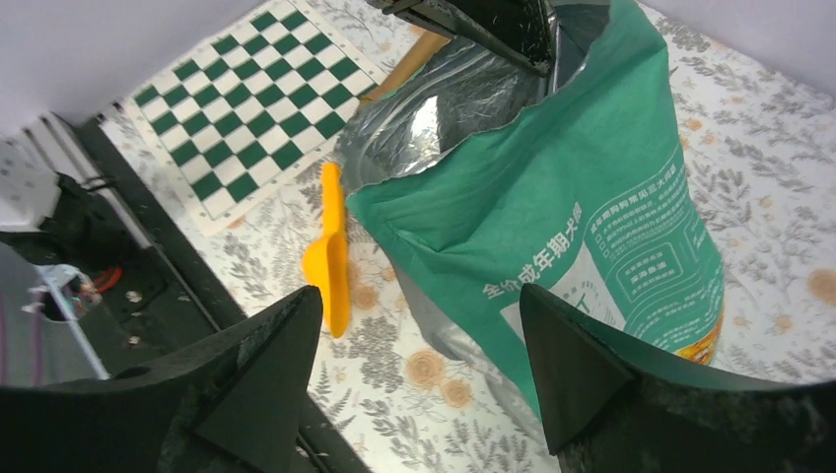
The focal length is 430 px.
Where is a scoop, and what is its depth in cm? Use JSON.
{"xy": [326, 253], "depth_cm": 45.9}
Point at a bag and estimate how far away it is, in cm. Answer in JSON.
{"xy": [549, 204], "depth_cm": 16.8}
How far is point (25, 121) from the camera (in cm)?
66.4
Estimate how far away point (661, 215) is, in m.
0.197
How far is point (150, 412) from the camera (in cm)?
5.8
